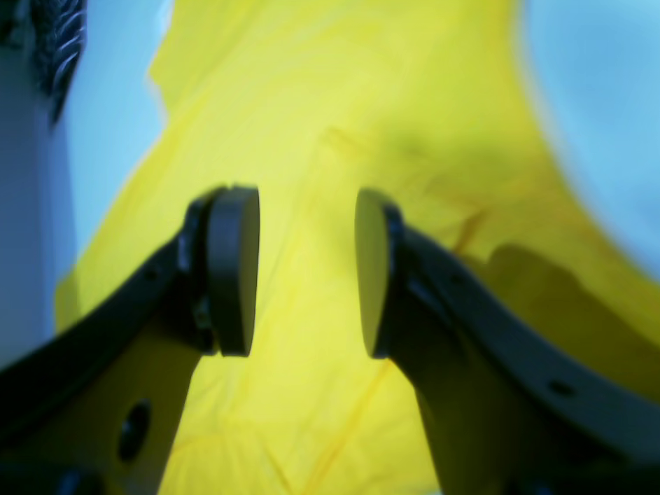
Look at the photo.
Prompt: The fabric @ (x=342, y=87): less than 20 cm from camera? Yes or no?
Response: no

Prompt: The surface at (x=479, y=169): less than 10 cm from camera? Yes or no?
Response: no

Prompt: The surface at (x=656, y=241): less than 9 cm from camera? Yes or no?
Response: no

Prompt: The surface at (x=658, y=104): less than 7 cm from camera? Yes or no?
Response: no

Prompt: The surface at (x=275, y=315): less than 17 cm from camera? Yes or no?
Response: no

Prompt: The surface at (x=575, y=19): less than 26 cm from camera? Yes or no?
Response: yes

